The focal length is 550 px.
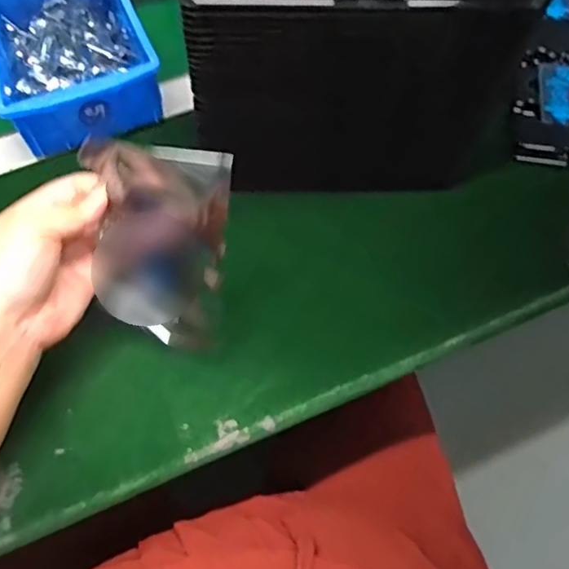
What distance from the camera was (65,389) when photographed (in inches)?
14.73

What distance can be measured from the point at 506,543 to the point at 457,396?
0.264 metres

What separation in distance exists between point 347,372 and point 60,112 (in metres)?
0.307

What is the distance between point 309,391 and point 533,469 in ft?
2.405

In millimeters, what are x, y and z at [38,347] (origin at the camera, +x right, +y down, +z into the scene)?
(-144, 37, 312)

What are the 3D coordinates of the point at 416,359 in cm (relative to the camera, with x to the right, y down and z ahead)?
(9.1, 5.3, 38.6)

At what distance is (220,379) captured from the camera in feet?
1.232

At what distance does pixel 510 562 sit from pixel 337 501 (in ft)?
1.762

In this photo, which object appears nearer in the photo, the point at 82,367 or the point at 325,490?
the point at 82,367

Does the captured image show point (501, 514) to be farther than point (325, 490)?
Yes

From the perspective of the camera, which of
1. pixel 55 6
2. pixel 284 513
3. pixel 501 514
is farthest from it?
pixel 501 514

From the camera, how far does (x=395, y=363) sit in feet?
1.258

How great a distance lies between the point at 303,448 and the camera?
2.136ft

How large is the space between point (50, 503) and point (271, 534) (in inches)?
6.22

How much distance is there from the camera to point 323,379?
38.0cm

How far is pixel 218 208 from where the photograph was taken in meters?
0.292

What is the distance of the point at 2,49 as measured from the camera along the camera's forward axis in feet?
1.607

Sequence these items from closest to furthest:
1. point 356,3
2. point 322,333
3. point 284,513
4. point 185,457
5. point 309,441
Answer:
point 356,3, point 185,457, point 322,333, point 284,513, point 309,441

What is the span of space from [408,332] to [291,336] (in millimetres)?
85

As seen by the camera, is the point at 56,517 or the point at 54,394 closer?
the point at 56,517

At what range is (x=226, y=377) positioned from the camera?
37.7 cm

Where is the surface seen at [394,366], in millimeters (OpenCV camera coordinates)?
(76, 57, 383)

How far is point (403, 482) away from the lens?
53.3 cm
